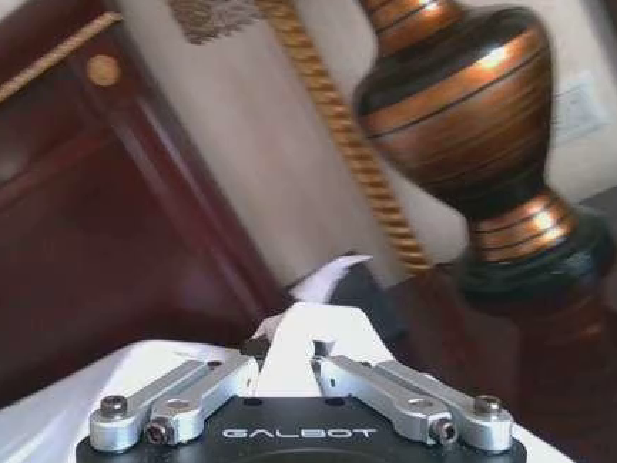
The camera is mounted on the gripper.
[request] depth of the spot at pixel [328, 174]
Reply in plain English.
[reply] The camera sees the spot at pixel [328, 174] at a depth of 1107 mm.
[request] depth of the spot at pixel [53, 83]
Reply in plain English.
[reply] The camera sees the spot at pixel [53, 83] at a depth of 895 mm.
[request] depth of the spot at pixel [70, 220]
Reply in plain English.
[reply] The camera sees the spot at pixel [70, 220] at a depth of 980 mm.
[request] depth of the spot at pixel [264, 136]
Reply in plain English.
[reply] The camera sees the spot at pixel [264, 136] at a depth of 1086 mm.
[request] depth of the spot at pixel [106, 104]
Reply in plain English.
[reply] The camera sees the spot at pixel [106, 104] at a depth of 892 mm.
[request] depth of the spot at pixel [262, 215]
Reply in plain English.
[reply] The camera sees the spot at pixel [262, 215] at a depth of 1137 mm.
